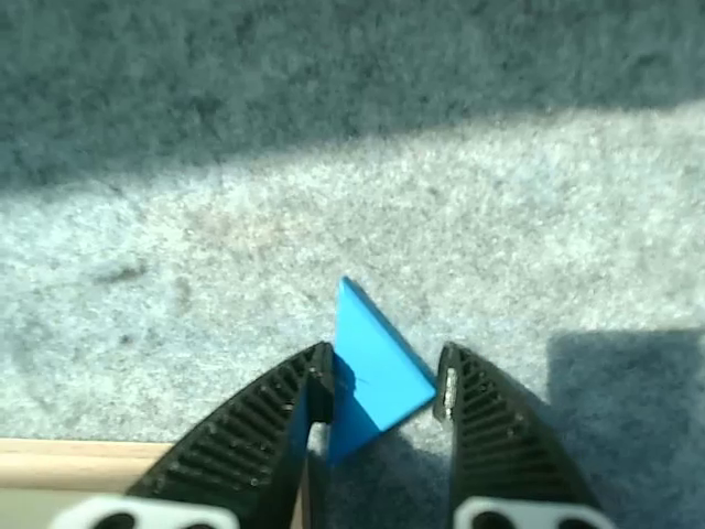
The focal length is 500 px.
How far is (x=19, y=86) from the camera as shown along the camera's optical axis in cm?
12.2

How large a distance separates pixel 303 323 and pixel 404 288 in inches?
1.07

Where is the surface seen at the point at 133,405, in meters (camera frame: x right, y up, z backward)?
(-0.062, -0.037, -0.133)

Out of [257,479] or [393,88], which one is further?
[393,88]

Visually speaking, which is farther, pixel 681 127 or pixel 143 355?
pixel 143 355

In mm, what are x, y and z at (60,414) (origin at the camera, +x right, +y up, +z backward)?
(-83, -41, -136)

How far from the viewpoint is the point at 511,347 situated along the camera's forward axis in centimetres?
12.1

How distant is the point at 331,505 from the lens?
133 mm

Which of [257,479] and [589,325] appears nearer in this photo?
[257,479]

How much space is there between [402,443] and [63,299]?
9.6cm

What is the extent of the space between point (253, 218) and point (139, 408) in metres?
0.061

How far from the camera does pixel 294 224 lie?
0.121 metres

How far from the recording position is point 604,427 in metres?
0.122

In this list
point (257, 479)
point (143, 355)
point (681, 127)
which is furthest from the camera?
point (143, 355)

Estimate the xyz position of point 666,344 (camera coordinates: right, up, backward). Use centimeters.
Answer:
(7.1, -1.9, -11.8)

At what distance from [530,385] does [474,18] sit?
87 millimetres

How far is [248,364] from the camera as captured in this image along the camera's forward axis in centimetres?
12.8

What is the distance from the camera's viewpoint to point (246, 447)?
0.289ft

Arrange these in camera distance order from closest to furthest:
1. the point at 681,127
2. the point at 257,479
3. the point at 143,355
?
the point at 257,479 → the point at 681,127 → the point at 143,355

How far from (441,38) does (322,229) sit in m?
0.051

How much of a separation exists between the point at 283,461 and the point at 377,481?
4.9 cm

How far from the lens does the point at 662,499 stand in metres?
0.124

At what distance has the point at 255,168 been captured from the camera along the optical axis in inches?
4.72
